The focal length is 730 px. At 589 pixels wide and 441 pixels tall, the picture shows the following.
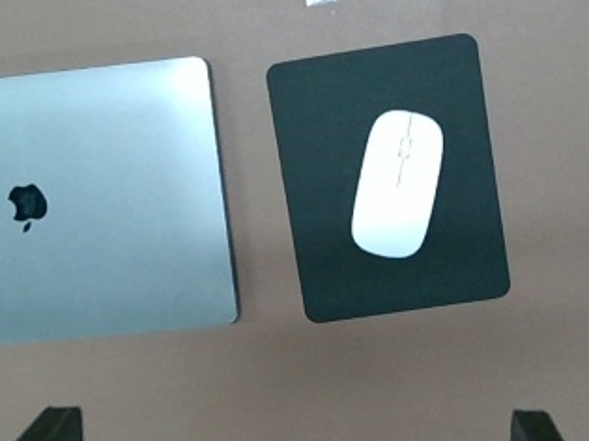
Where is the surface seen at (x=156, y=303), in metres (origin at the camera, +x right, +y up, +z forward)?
(-0.109, -0.065, 0.594)

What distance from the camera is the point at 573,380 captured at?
57.8cm

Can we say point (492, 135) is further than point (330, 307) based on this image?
No

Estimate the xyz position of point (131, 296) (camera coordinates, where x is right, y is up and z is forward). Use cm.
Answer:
(-12.8, -5.9, 59.5)

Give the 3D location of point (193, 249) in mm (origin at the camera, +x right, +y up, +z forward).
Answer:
(-78, -22, 581)

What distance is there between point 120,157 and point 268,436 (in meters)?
0.26

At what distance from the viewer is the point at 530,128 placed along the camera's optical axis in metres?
0.54

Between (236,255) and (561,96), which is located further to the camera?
(236,255)

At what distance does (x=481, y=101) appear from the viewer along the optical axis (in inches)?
21.43

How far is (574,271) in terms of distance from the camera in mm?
561

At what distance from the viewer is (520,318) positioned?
57.3 cm

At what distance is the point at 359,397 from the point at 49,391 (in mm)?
257

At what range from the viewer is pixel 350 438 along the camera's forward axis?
1.991 ft

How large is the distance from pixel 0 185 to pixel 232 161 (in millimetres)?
185

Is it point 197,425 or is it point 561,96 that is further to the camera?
point 197,425

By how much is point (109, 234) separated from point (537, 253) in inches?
13.29

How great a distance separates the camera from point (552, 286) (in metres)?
0.56

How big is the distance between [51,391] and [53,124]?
22.2cm

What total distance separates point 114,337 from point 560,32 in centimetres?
42.8

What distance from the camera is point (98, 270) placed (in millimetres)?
594

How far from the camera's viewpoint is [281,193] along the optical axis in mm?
575
